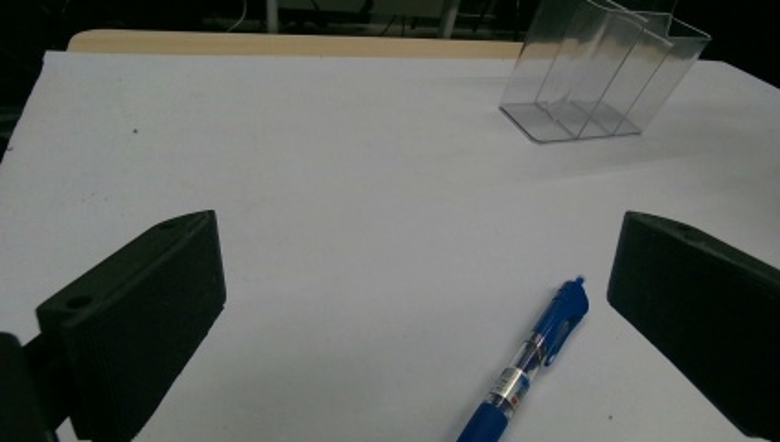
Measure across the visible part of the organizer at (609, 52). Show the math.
True size ≈ 13.9 cm
Edge pixels: (514, 71), (687, 71)
Size in the image = 687 - 514 = 173 px
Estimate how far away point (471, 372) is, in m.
0.170
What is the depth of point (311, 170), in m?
0.245
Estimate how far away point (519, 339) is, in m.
0.186
